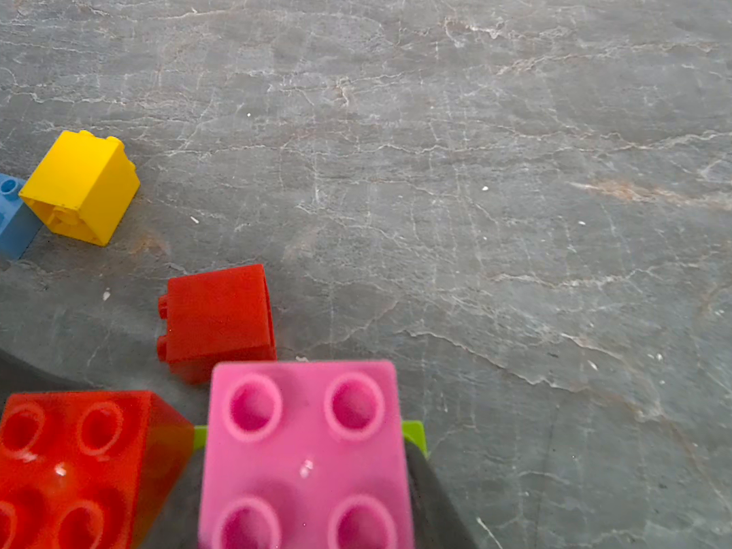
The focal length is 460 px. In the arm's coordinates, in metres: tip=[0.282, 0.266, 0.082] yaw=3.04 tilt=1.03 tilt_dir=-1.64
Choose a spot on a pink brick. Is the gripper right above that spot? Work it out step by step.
Pink brick: pixel (301, 474)
Spot straight below the gripper: (306, 469)
Offset right in the picture ~ 0.001 m
Offset up in the picture ~ -0.003 m
Picture right, in the arm's axes = (cos(yaw), sin(yaw)) = (cos(3.04), sin(3.04)) = (-0.995, 0.101)
Picture up, in the arm's axes = (-sin(yaw), cos(yaw)) = (-0.101, -0.995)
Move = offset right * picture right + offset up * picture up = 0.001 * (-0.995, 0.101) + (-0.003) * (-0.101, -0.995) = (-0.001, 0.003) m
Goal = tip + move = (0.282, 0.266) + (-0.001, 0.003) = (0.281, 0.269) m
Distance to move = sqrt((-0.001)**2 + 0.003**2) = 0.003 m
Lined up (within 0.02 m)? 0.003 < 0.02, so yes
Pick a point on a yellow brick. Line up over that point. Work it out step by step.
Yellow brick: pixel (80, 188)
Spot straight below the gripper: (306, 469)
Offset right in the picture ~ -0.106 m
Offset up in the picture ~ 0.111 m
Picture right, in the arm's axes = (cos(yaw), sin(yaw)) = (cos(3.04), sin(3.04)) = (-0.995, 0.101)
Picture up, in the arm's axes = (-sin(yaw), cos(yaw)) = (-0.101, -0.995)
Move = offset right * picture right + offset up * picture up = -0.106 * (-0.995, 0.101) + 0.111 * (-0.101, -0.995) = (0.094, -0.121) m
Goal = tip + move = (0.282, 0.266) + (0.094, -0.121) = (0.376, 0.145) m
Distance to move = sqrt(0.094**2 + (-0.121)**2) = 0.153 m
Lined up to begin with (within 0.02 m)? 0.153 >= 0.02, so no
